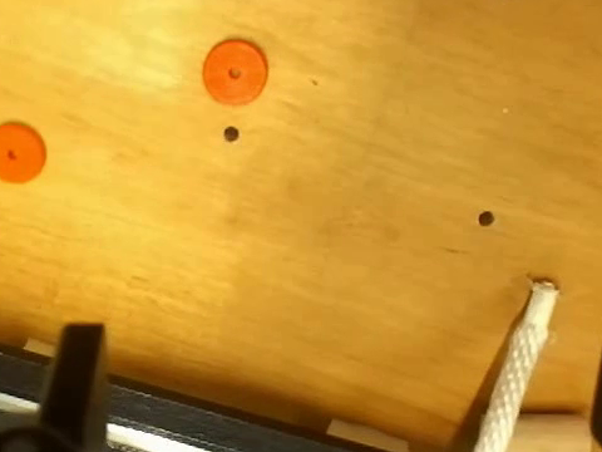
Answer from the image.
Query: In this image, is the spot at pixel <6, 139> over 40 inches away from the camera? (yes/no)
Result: no
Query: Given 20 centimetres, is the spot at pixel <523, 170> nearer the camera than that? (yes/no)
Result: no
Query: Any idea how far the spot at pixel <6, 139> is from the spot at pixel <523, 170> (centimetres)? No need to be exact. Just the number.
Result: 31
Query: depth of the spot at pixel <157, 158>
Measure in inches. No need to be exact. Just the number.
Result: 22
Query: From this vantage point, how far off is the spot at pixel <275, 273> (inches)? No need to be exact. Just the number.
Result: 23
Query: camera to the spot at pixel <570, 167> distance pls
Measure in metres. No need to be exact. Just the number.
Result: 0.56
